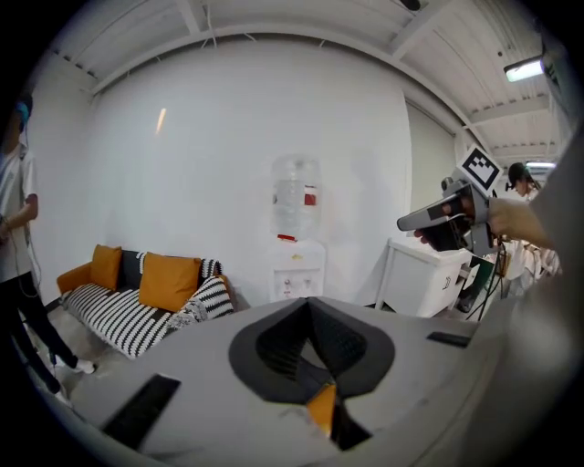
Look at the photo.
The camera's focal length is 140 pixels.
**Question:** How distant is the surface at (176, 231) from the surface at (332, 294), in cm? Tell me briefly.
**Answer:** Around 133.2 centimeters, point to point.

**Question:** How distant is the surface at (234, 140) from the surface at (284, 267), in cm? Tell me briefly.
**Answer:** Around 87.1 centimeters, point to point.

**Question:** How distant is the surface at (298, 204) from the surface at (403, 274), in cm? Tell me briefly.
**Answer:** Around 99.7 centimeters, point to point.

**Question:** Estimate the camera's range to the surface at (298, 204). (Unit: cm) Tell me briefly.
**Answer:** About 65.2 centimeters.

**Question:** Nearer to camera: the surface at (332, 294), or the surface at (234, 140)? Answer in a sentence.
**Answer:** That would be the surface at (234, 140).

**Question:** Depth check: is the surface at (218, 221) in front of the surface at (284, 267) from the camera's point of view?
**Answer:** no

